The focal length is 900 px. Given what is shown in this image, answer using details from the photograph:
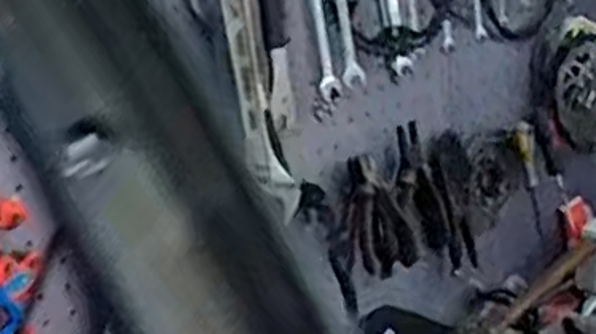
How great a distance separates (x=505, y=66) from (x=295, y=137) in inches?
16.28

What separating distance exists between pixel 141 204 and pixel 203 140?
11.6 centimetres

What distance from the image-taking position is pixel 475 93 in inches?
50.82

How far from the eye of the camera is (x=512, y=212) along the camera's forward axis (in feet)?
4.569

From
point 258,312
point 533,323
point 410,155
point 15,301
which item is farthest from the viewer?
point 533,323

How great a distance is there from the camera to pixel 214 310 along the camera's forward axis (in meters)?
1.077

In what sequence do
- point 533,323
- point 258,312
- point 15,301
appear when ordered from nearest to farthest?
1. point 15,301
2. point 258,312
3. point 533,323

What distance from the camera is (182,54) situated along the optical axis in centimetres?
99.7

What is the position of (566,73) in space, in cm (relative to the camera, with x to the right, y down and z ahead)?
(41.9, -14.6, 139.6)

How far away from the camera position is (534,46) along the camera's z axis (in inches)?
52.97

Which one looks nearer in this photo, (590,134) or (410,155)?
(410,155)

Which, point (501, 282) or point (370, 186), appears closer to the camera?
point (370, 186)

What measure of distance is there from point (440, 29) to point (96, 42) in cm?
44.9

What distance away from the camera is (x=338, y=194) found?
3.763 ft

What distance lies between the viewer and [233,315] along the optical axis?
1.081 m

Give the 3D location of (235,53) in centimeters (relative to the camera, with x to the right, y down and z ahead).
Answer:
(-6.8, -12.4, 98.5)

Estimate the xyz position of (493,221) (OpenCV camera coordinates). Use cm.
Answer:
(30.0, 8.4, 137.4)

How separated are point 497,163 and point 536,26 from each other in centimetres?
21.1

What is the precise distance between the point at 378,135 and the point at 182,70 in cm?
30.8

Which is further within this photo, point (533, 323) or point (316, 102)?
point (533, 323)

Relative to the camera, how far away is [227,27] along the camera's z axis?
3.199 feet

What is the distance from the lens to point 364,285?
118.8 centimetres

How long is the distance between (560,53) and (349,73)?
436 mm
